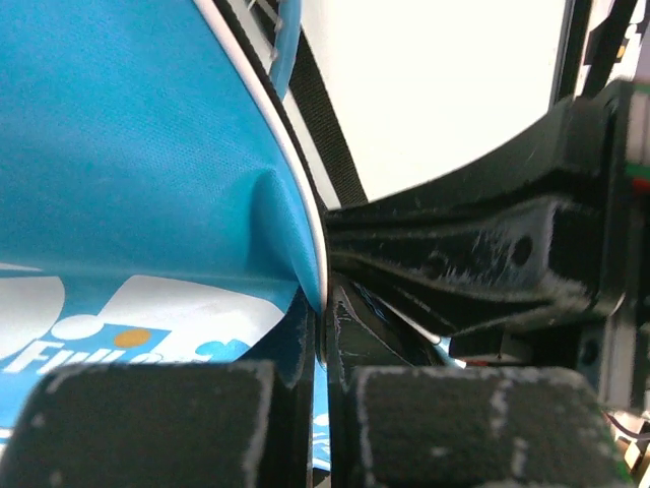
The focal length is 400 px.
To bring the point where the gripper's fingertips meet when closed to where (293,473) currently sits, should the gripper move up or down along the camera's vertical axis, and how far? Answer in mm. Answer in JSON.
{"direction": "down", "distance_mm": 18}

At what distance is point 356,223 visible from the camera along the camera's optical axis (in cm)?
15.6

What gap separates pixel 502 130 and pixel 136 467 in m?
0.395

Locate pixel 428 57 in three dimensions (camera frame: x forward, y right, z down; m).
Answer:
(0.272, 0.071, -0.127)

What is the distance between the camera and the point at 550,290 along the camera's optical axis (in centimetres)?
9.1

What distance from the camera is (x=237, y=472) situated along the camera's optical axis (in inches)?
1.19

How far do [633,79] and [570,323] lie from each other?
2.44 inches

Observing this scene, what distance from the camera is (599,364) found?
9.7 cm

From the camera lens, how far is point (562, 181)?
98 mm

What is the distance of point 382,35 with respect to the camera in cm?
24.2

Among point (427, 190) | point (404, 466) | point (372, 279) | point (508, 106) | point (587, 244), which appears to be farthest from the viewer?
point (508, 106)

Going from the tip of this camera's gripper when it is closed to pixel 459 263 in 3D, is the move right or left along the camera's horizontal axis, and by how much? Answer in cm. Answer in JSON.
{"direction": "right", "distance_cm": 4.2}

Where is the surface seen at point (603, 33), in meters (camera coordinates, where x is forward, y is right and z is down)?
(0.406, 0.287, -0.215)

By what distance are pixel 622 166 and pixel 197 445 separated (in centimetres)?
10.2

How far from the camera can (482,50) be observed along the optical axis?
30.9 cm

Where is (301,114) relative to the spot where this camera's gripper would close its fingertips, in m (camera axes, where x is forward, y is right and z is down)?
(0.071, -0.012, -0.089)

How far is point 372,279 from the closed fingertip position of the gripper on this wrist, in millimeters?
24

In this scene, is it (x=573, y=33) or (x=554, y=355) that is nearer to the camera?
(x=554, y=355)

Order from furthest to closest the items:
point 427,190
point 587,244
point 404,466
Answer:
point 427,190, point 587,244, point 404,466

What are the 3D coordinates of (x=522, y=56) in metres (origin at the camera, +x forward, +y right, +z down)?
(0.345, 0.172, -0.162)

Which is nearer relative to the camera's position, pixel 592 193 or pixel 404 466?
pixel 404 466

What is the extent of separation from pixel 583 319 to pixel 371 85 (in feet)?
0.629

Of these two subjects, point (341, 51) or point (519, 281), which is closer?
point (519, 281)

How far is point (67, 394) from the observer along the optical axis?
3.4 centimetres

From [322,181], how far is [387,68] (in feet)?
0.277

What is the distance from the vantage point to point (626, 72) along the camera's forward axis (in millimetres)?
463

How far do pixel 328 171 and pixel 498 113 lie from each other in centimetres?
19.7
